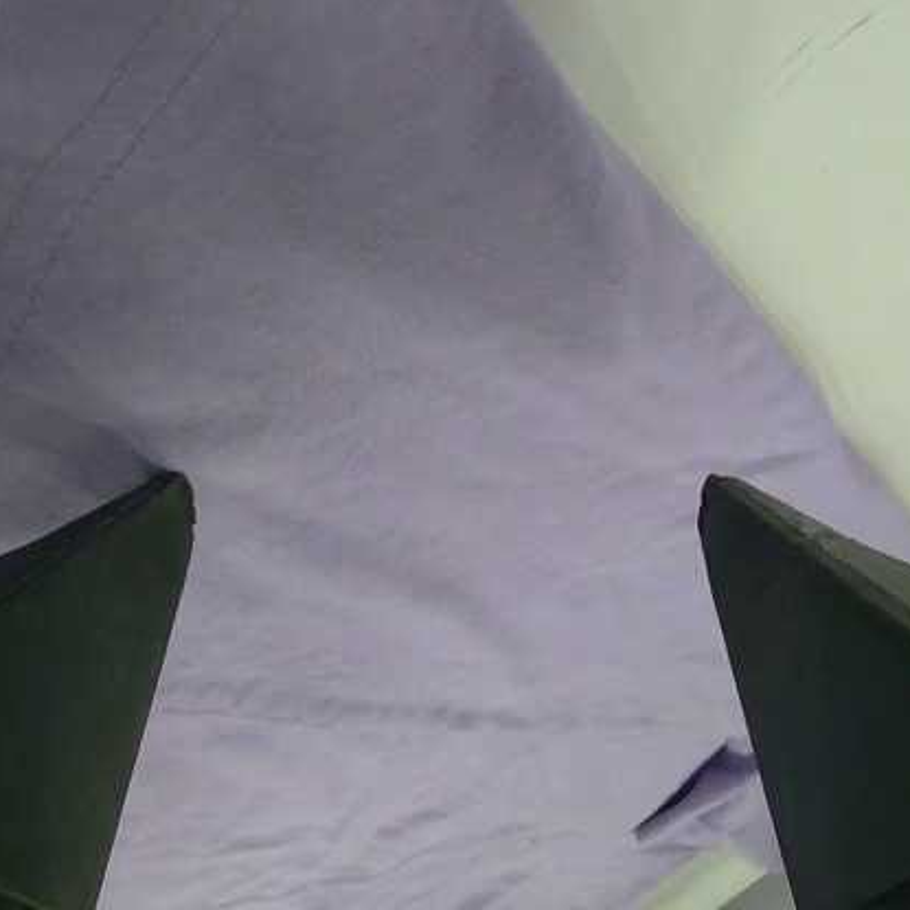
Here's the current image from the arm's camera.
Is the cloth located at (191, 169) at a distance of less than 16 cm from the tips of the gripper fingers?
1: Yes 2: No
1

